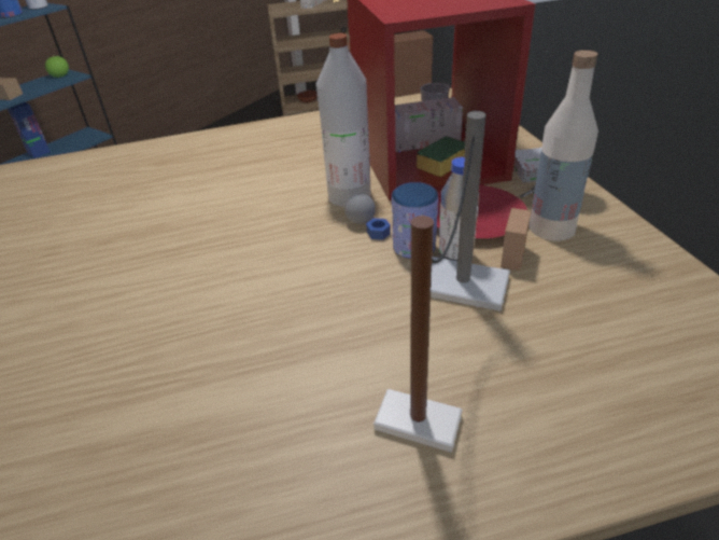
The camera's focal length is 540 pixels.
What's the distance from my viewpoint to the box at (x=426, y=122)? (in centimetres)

Depth: 115.6 cm.

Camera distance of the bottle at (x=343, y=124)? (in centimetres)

Approximately 94.3 cm.

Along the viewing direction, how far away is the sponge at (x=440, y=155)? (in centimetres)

About 107.8 cm.

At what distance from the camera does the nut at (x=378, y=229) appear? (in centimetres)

Close to 94.9 cm.

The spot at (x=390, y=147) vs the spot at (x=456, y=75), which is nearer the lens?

Closer: the spot at (x=390, y=147)

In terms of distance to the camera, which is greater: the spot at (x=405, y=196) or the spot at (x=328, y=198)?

The spot at (x=328, y=198) is further away.

